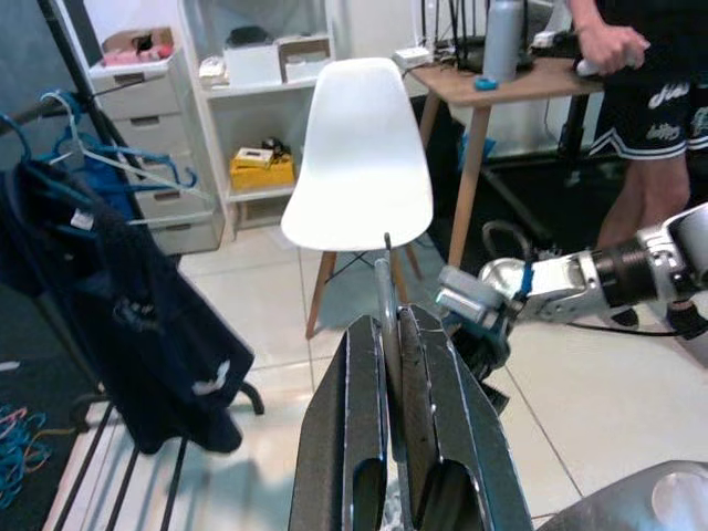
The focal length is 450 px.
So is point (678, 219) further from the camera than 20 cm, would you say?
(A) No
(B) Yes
(B)
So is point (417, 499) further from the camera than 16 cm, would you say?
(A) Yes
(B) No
(B)
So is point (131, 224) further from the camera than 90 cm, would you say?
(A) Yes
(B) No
(B)
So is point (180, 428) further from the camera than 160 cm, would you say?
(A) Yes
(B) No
(B)
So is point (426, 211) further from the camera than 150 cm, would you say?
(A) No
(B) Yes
(A)
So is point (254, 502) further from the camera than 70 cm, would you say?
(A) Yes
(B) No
(A)
